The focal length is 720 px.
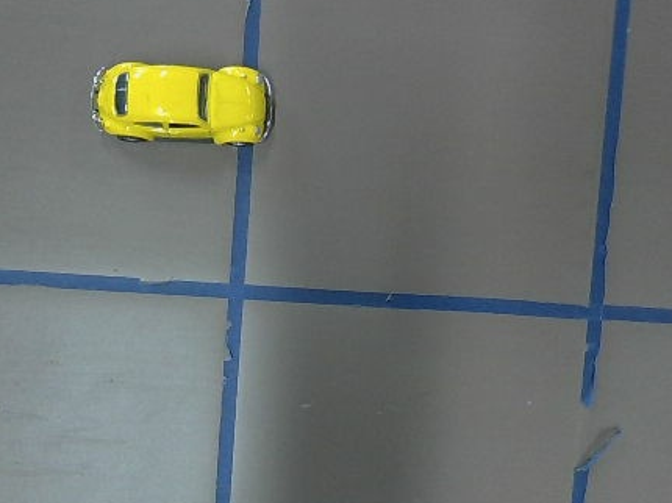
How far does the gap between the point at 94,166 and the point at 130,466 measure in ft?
0.66

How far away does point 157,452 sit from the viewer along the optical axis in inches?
18.67

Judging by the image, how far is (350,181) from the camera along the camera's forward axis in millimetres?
486

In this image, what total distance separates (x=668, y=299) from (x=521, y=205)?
119 mm

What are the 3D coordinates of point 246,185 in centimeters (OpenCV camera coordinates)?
(-6.0, -4.4, 48.1)

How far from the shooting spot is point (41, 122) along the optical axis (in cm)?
47.0

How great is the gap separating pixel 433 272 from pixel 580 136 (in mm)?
133

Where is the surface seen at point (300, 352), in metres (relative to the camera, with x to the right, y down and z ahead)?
(-0.024, 0.068, 0.482)

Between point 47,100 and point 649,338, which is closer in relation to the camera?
point 47,100

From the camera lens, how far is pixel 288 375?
482 mm

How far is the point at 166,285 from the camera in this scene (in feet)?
1.56

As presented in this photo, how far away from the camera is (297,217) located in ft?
1.58

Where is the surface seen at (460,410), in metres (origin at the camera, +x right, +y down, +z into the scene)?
(0.084, 0.107, 0.491)

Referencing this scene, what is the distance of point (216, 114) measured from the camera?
44.8cm

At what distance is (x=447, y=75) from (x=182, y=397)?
27.7cm

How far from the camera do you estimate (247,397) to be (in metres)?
0.48

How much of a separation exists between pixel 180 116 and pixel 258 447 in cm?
22.2

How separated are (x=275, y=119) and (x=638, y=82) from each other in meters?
0.24

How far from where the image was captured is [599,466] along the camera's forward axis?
0.50 metres
